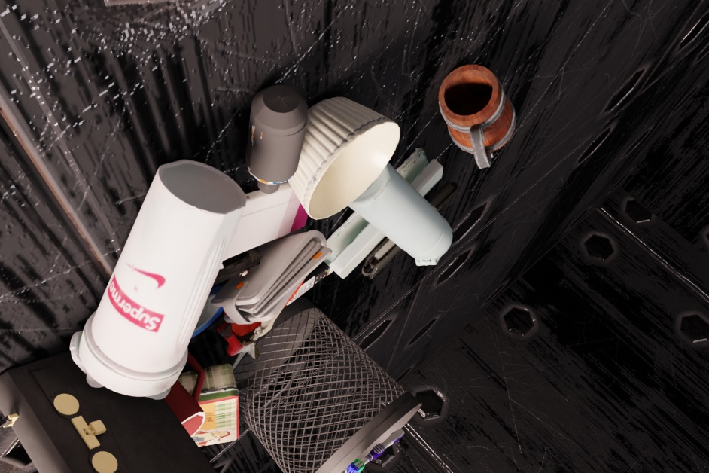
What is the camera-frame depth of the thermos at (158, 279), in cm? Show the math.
Edges: (220, 170), (106, 389)
Real size parallel to the image plane ≈ 20.8 cm
Apparent size = √((220 − 106)² + (389 − 170)²) = 247 px
Focal length ≈ 690 px
Distance = focal length × real size / apparent size = 690 × 20.8 / 247 = 58.1 cm
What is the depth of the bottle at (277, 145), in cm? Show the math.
Edges: (282, 84), (269, 193)
Real size parallel to the image plane ≈ 9.2 cm
Apparent size = √((282 − 269)² + (193 − 84)²) = 110 px
Distance = focal length × real size / apparent size = 690 × 9.2 / 110 = 57.7 cm
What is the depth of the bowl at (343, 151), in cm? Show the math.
Edges: (365, 106), (309, 216)
Real size parallel to the image plane ≈ 11.6 cm
Apparent size = √((365 − 309)² + (216 − 106)²) = 123 px
Distance = focal length × real size / apparent size = 690 × 11.6 / 123 = 65.1 cm
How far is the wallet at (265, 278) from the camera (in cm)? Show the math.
Edges: (316, 230), (230, 322)
Real size parallel to the image plane ≈ 12.9 cm
Apparent size = √((316 − 230)² + (322 − 230)²) = 126 px
Distance = focal length × real size / apparent size = 690 × 12.9 / 126 = 70.6 cm
